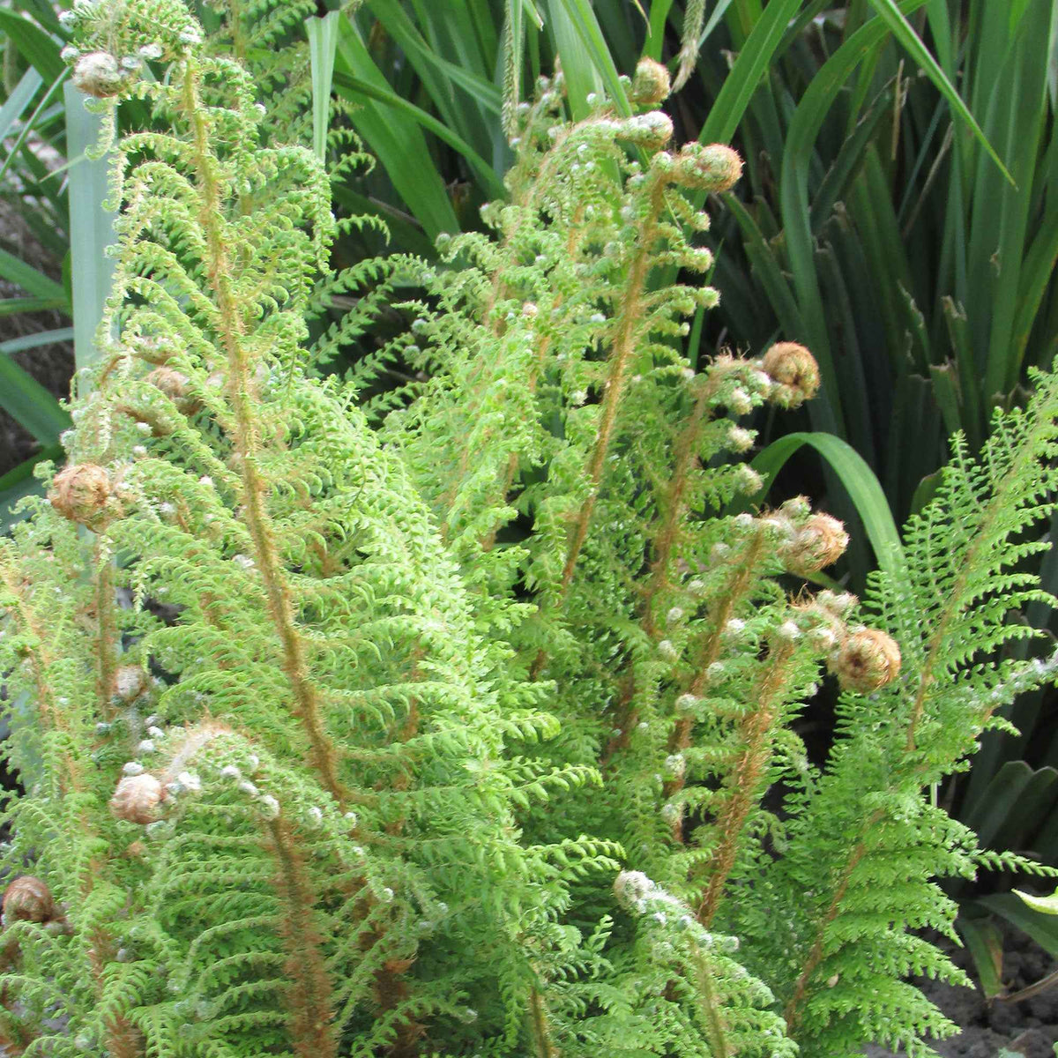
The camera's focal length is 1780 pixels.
- Estimate, in the real 3D scene, the distance from the long grass blade at 86,227 to the strap-like green leaf at 853,486. Answer in cm.
- The distance is about 42.1 centimeters.
- Check whether the long grass blade at 86,227 measures more than 0.9 centimeters from side to side. Return a boolean.
- true
- Give the depth of the long grass blade at 86,227 relative to the camera. Answer in cm.
- Around 92.9 centimeters.
